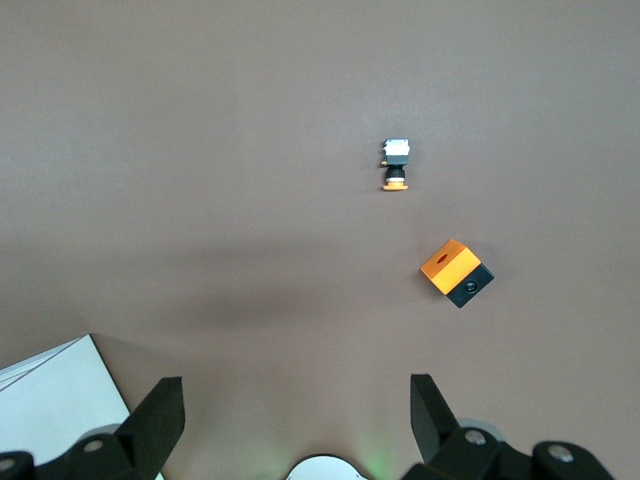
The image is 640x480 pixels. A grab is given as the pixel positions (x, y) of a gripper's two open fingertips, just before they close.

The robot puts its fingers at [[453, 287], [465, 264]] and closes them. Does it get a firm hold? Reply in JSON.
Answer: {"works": false, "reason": "too_narrow"}

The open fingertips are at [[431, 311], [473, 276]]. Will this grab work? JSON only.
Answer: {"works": false, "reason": "finger_hits_object"}

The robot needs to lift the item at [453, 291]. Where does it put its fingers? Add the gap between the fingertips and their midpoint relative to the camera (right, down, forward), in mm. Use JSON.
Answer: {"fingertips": [[438, 294], [476, 252]], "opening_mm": 85, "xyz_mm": [208, 50, 596]}

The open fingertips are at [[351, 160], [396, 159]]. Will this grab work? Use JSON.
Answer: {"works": false, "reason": "finger_hits_object"}

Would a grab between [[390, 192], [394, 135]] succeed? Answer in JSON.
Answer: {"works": true}

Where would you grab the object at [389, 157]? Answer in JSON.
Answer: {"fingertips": [[378, 164], [411, 164]]}

